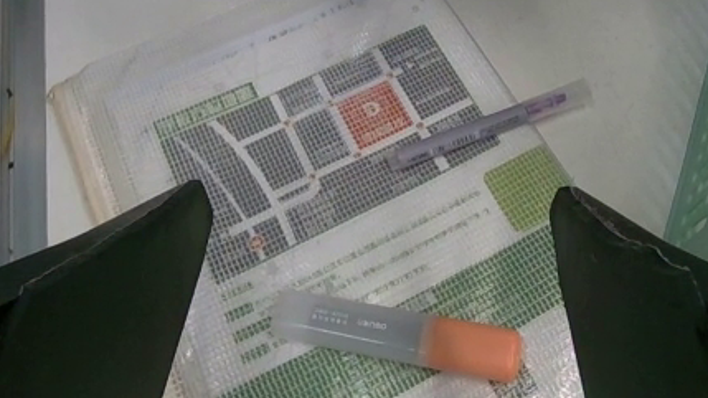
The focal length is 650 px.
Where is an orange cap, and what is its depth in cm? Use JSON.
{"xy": [462, 347], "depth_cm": 29.4}
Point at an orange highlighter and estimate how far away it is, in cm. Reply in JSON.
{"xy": [393, 334], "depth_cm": 30.1}
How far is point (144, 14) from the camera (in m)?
0.411
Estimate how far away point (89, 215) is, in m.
0.352
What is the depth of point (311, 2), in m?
0.408
